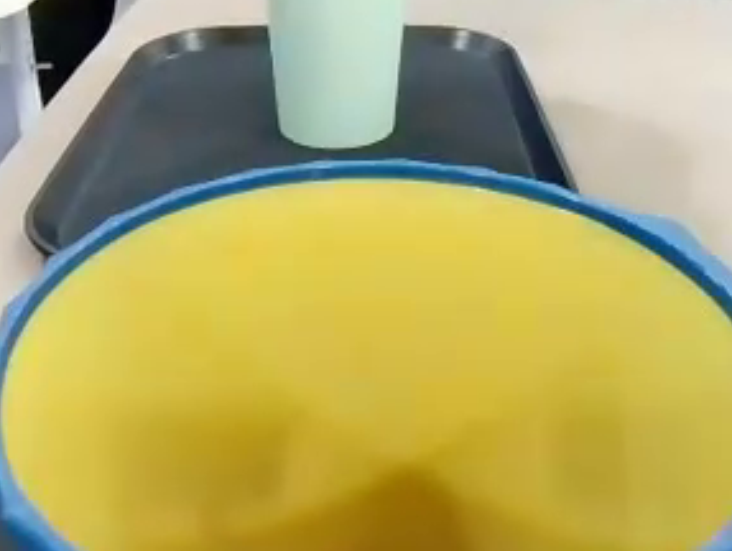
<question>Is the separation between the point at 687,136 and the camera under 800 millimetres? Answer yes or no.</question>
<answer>Yes</answer>
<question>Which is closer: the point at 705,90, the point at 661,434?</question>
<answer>The point at 661,434</answer>
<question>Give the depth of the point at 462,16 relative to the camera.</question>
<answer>751 millimetres</answer>
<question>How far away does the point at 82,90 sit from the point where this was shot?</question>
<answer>602 millimetres</answer>
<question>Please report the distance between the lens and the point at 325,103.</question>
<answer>496 millimetres</answer>
